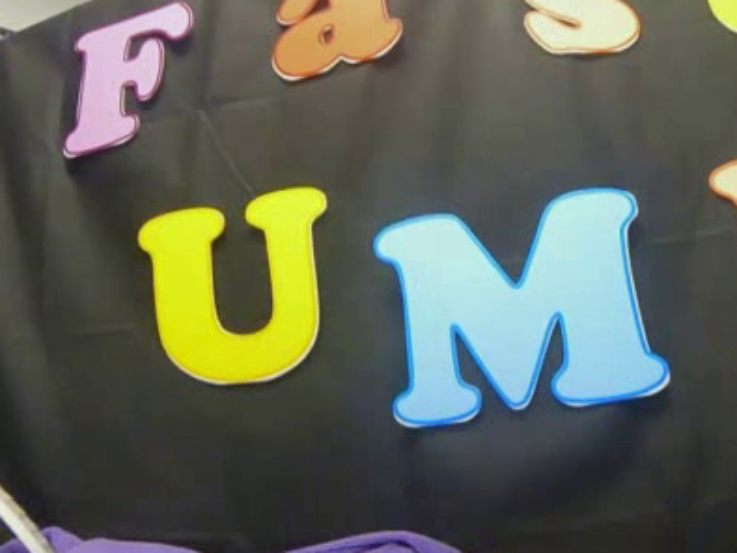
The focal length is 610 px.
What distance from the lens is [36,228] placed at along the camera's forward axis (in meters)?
1.012

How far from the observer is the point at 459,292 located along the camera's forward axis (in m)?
0.776

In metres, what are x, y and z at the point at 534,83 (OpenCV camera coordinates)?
(0.242, -0.330, 0.831)

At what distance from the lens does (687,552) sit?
1.988 ft

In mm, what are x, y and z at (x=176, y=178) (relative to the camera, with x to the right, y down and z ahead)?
(-326, -186, 965)

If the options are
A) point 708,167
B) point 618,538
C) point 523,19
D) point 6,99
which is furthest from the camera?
point 6,99

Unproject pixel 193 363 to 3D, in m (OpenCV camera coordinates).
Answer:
(-0.268, 0.147, 0.875)

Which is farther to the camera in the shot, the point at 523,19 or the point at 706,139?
the point at 523,19

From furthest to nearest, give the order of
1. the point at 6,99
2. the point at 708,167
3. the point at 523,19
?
1. the point at 6,99
2. the point at 523,19
3. the point at 708,167

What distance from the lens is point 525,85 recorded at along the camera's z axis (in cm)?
83.5

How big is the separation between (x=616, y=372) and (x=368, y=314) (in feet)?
1.113

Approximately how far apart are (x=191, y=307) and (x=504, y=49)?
664 millimetres

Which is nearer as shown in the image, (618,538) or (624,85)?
(618,538)

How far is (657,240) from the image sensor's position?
720 millimetres

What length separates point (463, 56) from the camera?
2.878 ft

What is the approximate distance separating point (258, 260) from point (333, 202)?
14.9 cm

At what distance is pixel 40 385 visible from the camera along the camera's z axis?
2.978ft

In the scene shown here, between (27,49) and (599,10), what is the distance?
1237 millimetres

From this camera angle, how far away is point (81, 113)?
41.56 inches

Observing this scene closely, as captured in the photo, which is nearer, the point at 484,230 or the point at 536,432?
the point at 536,432

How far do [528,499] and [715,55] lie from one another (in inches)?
30.90

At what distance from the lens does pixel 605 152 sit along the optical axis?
0.773m

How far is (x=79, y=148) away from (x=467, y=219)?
751 millimetres
